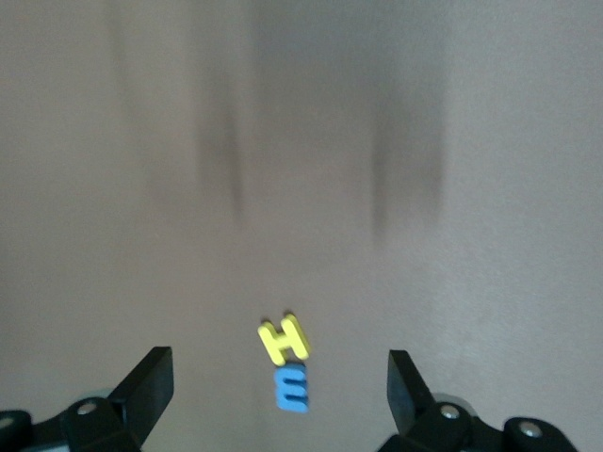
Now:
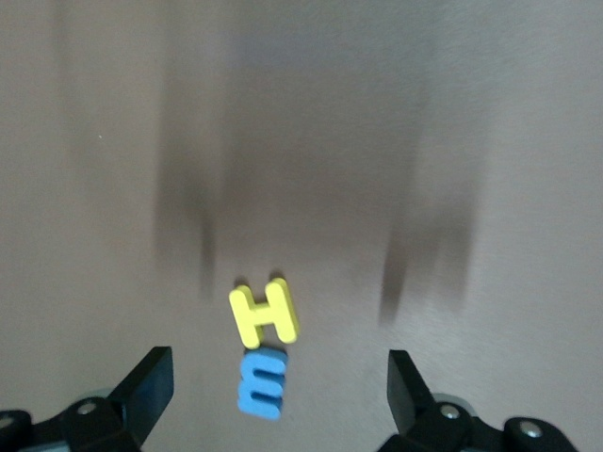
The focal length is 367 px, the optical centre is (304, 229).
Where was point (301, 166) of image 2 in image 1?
[291, 237]
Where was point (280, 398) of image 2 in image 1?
[306, 397]
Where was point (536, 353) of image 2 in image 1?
[477, 348]
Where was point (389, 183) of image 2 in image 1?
[353, 242]
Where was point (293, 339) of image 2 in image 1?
[306, 356]
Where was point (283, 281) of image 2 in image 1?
[292, 316]
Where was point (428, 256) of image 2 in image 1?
[389, 289]
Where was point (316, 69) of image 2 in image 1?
[290, 172]
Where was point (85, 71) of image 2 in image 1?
[137, 189]
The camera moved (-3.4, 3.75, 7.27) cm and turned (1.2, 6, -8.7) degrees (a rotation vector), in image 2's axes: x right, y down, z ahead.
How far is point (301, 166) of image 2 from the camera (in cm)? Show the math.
Match in image 1: (291, 237)
Lens distortion: small
With the camera's turn undone = (291, 237) rotated by (-1.2, -6, 8.7) degrees = (251, 240)
Disparity in y = 240 − 166 = 74 px
Pixels from centre = 240 − 229 = 11 px
Depth = (focal length × move down − pixels from centre × move ahead) / disparity = (367 × 3.75 − 11 × 7.27) / 74 = (1376.25 − 79.97) / 74 = 1296.28 / 74 = 17.5 cm
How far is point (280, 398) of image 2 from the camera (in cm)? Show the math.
Match in image 1: (306, 397)
Lens distortion: small
With the camera's turn undone = (306, 397) rotated by (-1.2, -6, 8.7) degrees = (241, 403)
Disparity in x = 241 − 280 = -39 px
Pixels from centre = 241 − 304 = -63 px
Depth = (focal length × move right − pixels from centre × move ahead) / disparity = (367 × (-3.4) − (-63) × 7.27) / (-39) = (-1247.8 − (-458.01)) / (-39) = -789.79 / (-39) = 20.3 cm
